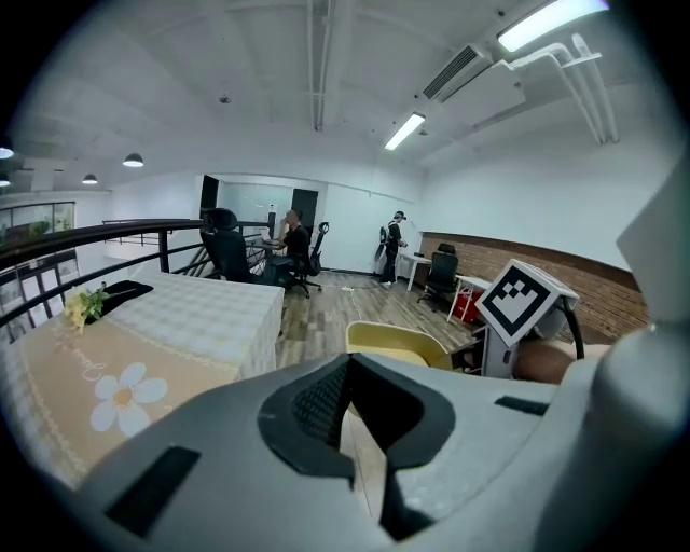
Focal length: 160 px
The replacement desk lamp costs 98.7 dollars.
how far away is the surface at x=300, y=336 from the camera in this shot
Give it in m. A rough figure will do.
~1.5 m
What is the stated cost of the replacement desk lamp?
98.7 dollars
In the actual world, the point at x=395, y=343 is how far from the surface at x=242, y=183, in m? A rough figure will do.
~5.8 m
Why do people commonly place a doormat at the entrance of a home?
A doormat allows people to wipe dirt and moisture from their shoes before entering.
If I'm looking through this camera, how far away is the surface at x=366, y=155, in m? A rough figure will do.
~3.4 m
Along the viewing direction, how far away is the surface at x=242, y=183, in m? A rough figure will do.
~4.1 m
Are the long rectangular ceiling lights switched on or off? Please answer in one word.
On
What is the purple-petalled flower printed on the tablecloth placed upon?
Its petals are white, not purple.
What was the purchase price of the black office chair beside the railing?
Cannot be determined from the photo.
